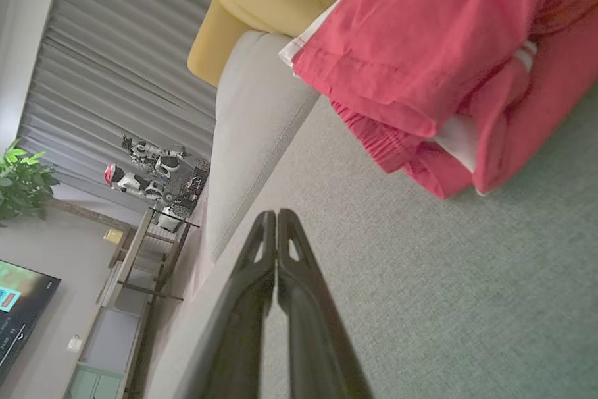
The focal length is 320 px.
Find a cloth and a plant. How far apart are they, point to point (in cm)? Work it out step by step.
Cloth: pixel (418, 52), depth ≈ 15.2 cm
Plant: pixel (17, 180), depth ≈ 309.3 cm
Difference across the image ≈ 255.4 cm
Depth difference = 309.3 − 15.2 = 294.1 cm
Distance = √(difference across the image² + depth difference²) = √(255.4² + 294.1²) = 389.5 cm
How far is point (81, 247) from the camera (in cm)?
329.6
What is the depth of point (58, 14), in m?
3.203
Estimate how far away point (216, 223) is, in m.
0.790
